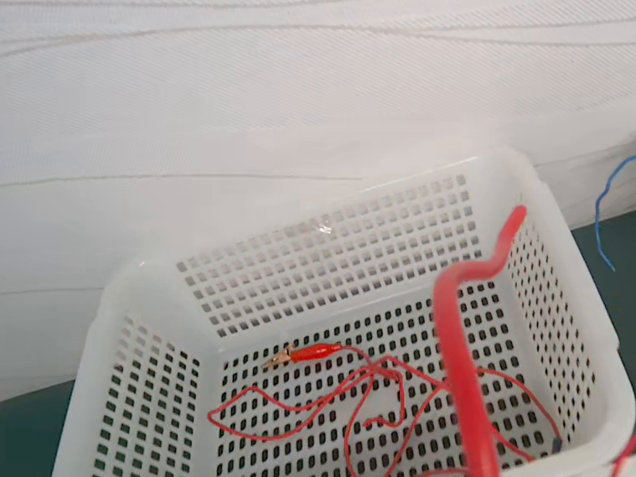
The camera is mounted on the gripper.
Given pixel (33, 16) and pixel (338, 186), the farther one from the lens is pixel (338, 186).
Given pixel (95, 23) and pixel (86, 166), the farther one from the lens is pixel (86, 166).
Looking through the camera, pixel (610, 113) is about 44 cm away.
